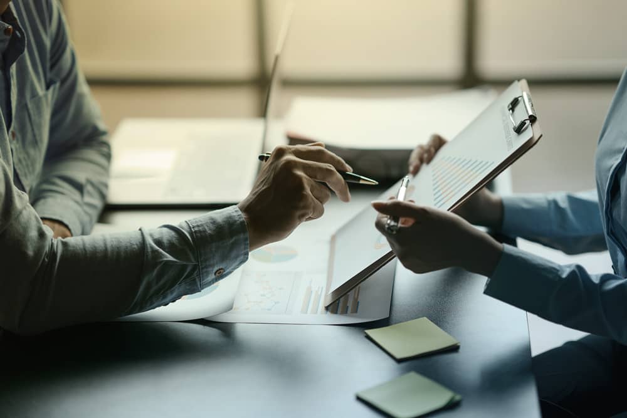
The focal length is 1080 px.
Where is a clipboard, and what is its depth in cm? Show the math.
Pixel: (439, 184)
Endpoints: (324, 297), (533, 103)
Size in pixels = √((533 - 324)² + (297 - 103)²) = 285 px
Real size ≈ 31.8 cm
Distance from the camera = focal length × real size / size in pixels = 1080 × 31.8 / 285 = 120.5 cm
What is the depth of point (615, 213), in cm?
122.3
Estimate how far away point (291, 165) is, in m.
1.202
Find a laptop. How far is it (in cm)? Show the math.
Pixel: (193, 154)
Endpoints: (106, 199), (274, 111)
Size in pixels = √((274 - 106)² + (199 - 111)²) = 190 px
Real size ≈ 27.6 cm
Distance from the camera = focal length × real size / size in pixels = 1080 × 27.6 / 190 = 156.9 cm
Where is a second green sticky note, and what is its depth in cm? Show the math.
Pixel: (412, 338)
Endpoints: (367, 334), (458, 342)
Size in pixels = √((458 - 367)² + (342 - 334)²) = 91 px
Real size ≈ 9.4 cm
Distance from the camera = focal length × real size / size in pixels = 1080 × 9.4 / 91 = 111.6 cm
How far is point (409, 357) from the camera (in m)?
1.076
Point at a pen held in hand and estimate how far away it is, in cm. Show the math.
Pixel: (343, 173)
Endpoints: (259, 155), (377, 183)
Size in pixels = √((377 - 259)² + (183 - 155)²) = 121 px
Real size ≈ 14.2 cm
Distance from the camera = focal length × real size / size in pixels = 1080 × 14.2 / 121 = 126.7 cm
